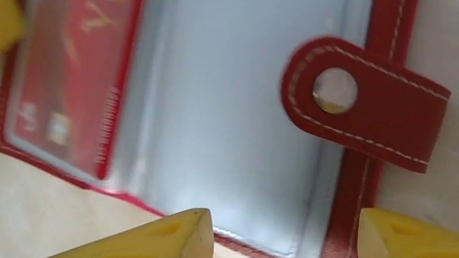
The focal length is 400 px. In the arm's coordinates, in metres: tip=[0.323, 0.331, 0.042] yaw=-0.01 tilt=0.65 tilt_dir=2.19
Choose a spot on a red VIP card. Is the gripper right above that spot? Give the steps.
Red VIP card: pixel (80, 41)
Going straight down, the gripper lands at: (316, 205)
Gap right in the image ≈ -0.087 m
Gap up in the image ≈ 0.050 m
Image right, in the arm's axes = (cos(yaw), sin(yaw)) = (cos(-0.01), sin(-0.01)) = (1.000, -0.010)
Image up, in the arm's axes = (-sin(yaw), cos(yaw)) = (0.010, 1.000)
Move = gap right × image right + gap up × image up = -0.087 × (1.000, -0.010) + 0.050 × (0.010, 1.000) = (-0.086, 0.051) m
New position = tip + move = (0.323, 0.331) + (-0.086, 0.051) = (0.237, 0.382) m
Length of the move = √((-0.086)² + 0.051²) = 0.100 m
Lined up (within 0.02 m)? 0.100 ≥ 0.02, so no
